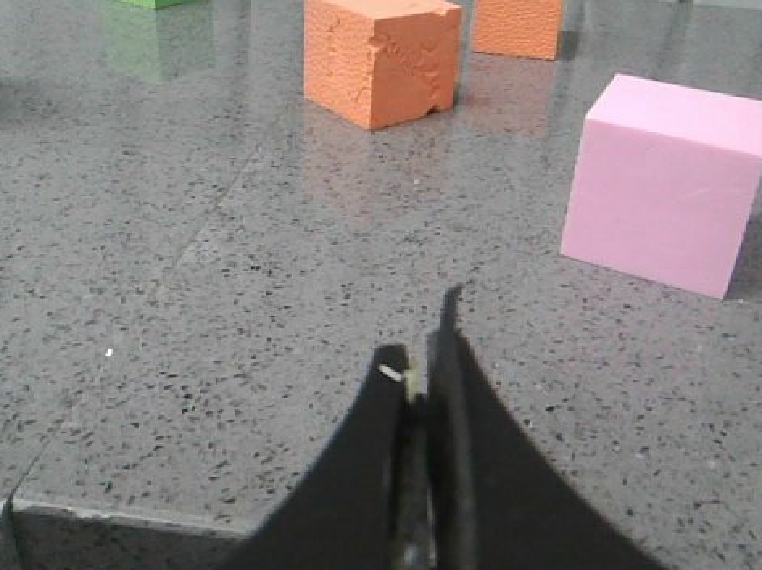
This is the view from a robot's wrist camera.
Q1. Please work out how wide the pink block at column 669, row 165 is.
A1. 61 mm

